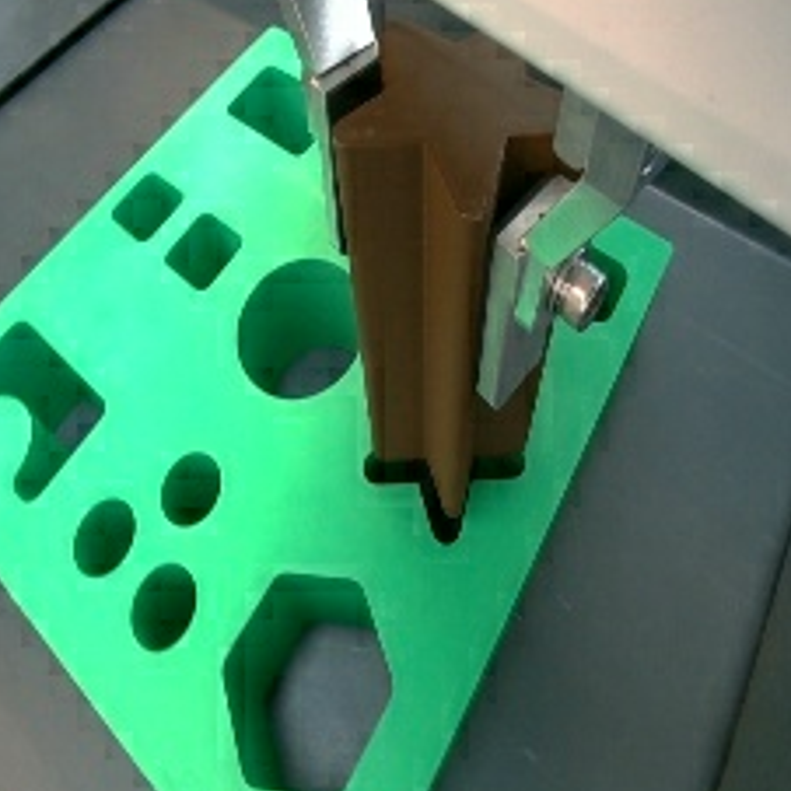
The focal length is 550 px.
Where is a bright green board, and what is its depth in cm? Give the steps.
Pixel: (180, 596)
Edge pixels: (4, 308), (520, 589)
Apparent size = √((520 − 4)² + (589 − 308)²) = 588 px
Real size ≈ 22.9 cm
Depth = focal length × real size / apparent size = 550 × 22.9 / 588 = 21.4 cm
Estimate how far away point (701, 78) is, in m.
0.063
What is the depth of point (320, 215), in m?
0.243
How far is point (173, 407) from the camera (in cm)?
20.9
